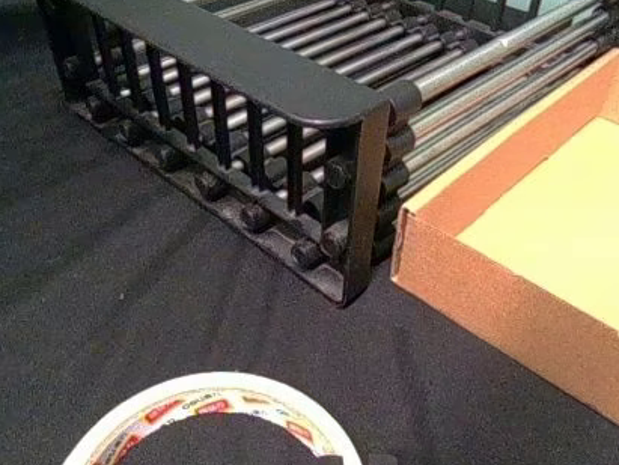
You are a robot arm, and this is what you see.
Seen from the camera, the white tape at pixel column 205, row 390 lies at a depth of 193 millimetres.
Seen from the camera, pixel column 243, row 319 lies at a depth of 231 millimetres.
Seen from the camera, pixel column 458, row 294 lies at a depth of 219 millimetres.
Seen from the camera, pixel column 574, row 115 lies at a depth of 317 millimetres.
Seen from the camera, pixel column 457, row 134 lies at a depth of 247 millimetres.
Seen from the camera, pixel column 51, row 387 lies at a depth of 207 millimetres.
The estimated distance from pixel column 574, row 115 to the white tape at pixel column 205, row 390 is 244 millimetres.
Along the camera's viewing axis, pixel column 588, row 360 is 189 millimetres out.
